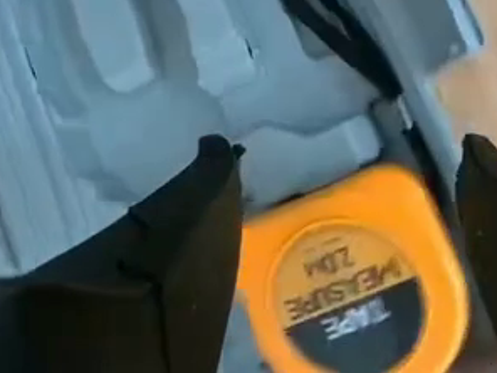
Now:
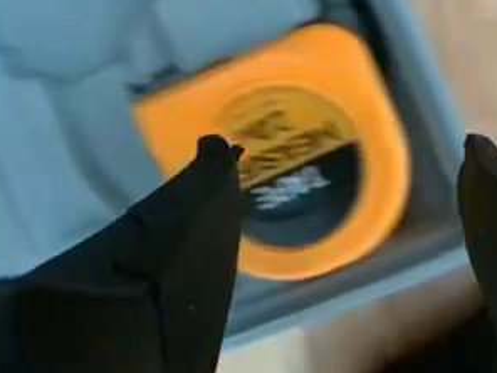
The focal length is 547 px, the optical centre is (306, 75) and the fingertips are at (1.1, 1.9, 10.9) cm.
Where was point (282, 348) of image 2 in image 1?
out of view
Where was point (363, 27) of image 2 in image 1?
[421, 166]
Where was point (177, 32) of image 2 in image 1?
[253, 169]
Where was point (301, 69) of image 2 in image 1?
[363, 207]
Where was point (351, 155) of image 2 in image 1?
[413, 291]
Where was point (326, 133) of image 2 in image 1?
[387, 269]
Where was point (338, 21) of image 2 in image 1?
[397, 159]
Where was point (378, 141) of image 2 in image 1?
[436, 278]
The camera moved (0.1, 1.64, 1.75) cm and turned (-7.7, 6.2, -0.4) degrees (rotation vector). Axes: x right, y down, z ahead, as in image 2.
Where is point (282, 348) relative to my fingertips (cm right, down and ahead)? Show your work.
Same point in image 1: out of view, so can't triangulate
Depth by eye ≈ 16.4 cm
Right of the camera = (x − centre x) × depth / focal length = (282 − 306) × 16.4 / 547 = -0.7 cm
Down from the camera = (y − centre y) × depth / focal length = (348 − 75) × 16.4 / 547 = 8.2 cm
Offset = (right, down, depth) − fingertips = (-0.7, 8.2, 16.4) − (1.1, 1.9, 10.9) = (-1.8, 6.3, 5.5) cm
If I closed now, would that point be between the fingertips? no
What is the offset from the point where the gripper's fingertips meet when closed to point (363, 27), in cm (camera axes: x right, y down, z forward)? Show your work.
Same point in image 1: (421, 166)
Lens distortion: small
Without the rotation = (421, 166) rotated by (7.7, -6.2, 0.4) degrees = (359, 91)
Disparity in y = 91 − 27 = 64 px
Pixels from centre = 91 − 75 = 16 px
Depth = (focal length × move down − pixels from centre × move ahead) / disparity = (547 × 1.64 − 16 × 1.75) / 64 = (897.08 − 28) / 64 = 869.08 / 64 = 13.6 cm
Right of the camera = (x − centre x) × depth / focal length = (363 − 306) × 13.6 / 547 = 1.4 cm
Down from the camera = (y − centre y) × depth / focal length = (27 − 75) × 13.6 / 547 = -1.2 cm
Offset = (right, down, depth) − fingertips = (1.4, -1.2, 13.6) − (1.1, 1.9, 10.9) = (0.3, -3.1, 2.7) cm
If I closed now, would that point be between the fingertips? no
